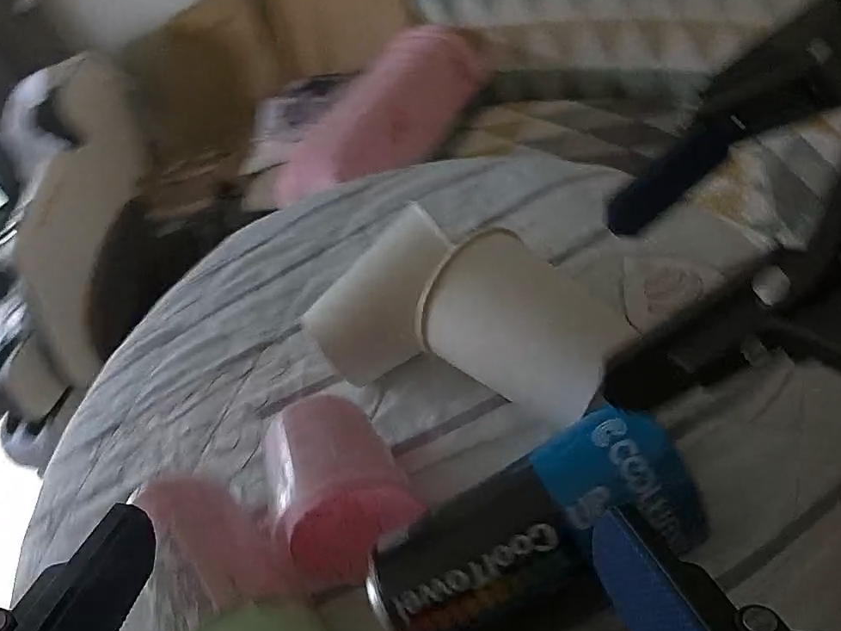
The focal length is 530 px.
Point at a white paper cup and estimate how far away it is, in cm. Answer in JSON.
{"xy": [360, 322], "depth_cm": 26.3}
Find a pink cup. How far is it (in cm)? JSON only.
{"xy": [340, 493], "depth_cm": 19.6}
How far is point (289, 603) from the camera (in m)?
0.190
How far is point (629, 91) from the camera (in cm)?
93.5
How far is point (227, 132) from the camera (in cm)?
180.2
